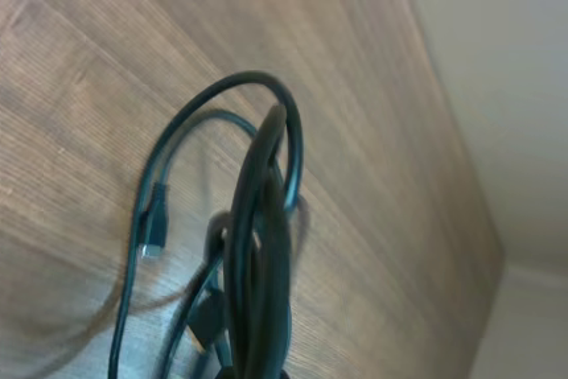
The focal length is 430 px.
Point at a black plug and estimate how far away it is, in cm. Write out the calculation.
Location: (153, 217)
Edges: (149, 257), (158, 182)
Apparent size = √((158 − 149)² + (257 − 182)²) = 76 px
Actual size ≈ 4.7 cm
Depth = focal length × actual size / apparent size = 430 × 4.7 / 76 = 26.6 cm
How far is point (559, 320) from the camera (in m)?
0.824
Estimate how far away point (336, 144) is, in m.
0.397
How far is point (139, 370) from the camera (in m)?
0.281
